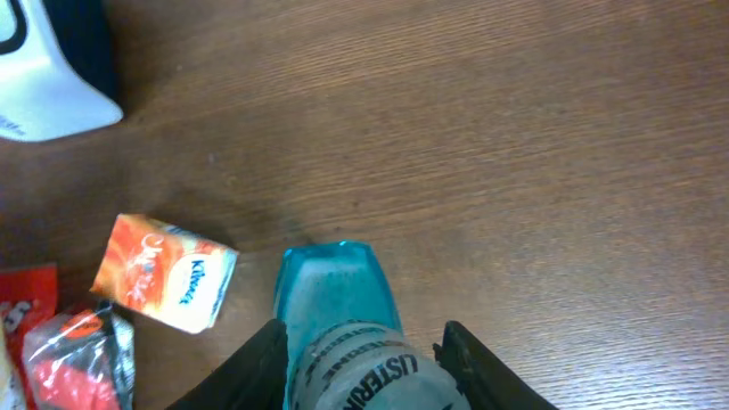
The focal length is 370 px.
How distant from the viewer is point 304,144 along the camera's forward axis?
0.25 meters

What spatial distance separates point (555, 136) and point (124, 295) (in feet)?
0.91

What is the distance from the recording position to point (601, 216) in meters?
0.22

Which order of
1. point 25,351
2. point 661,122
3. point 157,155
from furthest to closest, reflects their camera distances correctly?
1. point 157,155
2. point 661,122
3. point 25,351

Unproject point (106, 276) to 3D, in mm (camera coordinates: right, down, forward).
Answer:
(-153, 44, 220)

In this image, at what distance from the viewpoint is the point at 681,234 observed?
0.21 meters

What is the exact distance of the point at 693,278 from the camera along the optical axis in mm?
209

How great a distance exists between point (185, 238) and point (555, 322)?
226mm

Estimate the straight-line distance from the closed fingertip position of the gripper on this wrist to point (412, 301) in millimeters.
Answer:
138

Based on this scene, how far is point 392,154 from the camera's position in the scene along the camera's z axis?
239 millimetres

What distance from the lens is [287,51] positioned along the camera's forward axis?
10.08 inches

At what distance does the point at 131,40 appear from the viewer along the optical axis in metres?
0.27

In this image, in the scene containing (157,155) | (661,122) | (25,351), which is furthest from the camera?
(157,155)

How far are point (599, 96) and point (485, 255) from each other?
122 millimetres

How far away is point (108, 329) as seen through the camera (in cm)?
21.0

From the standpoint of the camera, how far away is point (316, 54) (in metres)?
0.25

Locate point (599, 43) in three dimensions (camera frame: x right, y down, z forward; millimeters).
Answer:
(150, -101, 231)

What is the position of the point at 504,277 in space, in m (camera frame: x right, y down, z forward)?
(0.086, 0.044, 0.222)

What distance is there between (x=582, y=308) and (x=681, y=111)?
0.13 m

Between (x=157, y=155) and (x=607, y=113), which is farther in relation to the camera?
(x=157, y=155)

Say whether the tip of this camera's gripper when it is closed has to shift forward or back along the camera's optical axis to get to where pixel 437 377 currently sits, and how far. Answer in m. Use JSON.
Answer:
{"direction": "back", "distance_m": 0.026}

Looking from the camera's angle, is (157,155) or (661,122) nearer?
(661,122)

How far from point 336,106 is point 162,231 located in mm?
135

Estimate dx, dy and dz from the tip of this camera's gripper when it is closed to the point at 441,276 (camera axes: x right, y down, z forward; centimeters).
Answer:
(4.9, 1.0, 13.2)

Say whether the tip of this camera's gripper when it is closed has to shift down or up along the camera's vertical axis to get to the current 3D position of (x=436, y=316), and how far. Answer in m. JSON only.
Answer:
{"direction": "down", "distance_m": 0.033}

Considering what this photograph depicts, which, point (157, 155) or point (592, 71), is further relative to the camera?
point (157, 155)

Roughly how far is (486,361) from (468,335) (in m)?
0.01
